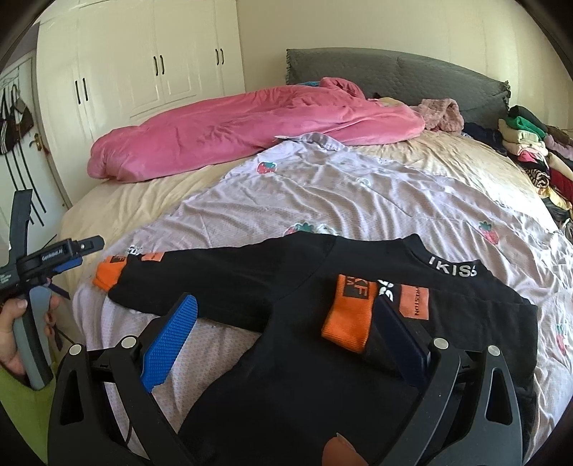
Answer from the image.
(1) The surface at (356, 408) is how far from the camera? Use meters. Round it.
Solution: 0.15 m
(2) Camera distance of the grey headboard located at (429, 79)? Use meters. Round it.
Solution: 1.17 m
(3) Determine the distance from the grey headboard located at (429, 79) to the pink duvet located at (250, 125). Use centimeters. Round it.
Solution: 166 cm
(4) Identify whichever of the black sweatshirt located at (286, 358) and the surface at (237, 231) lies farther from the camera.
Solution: The surface at (237, 231)
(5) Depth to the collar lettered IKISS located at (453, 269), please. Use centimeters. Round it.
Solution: 25 cm
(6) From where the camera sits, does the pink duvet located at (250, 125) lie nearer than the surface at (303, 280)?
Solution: No
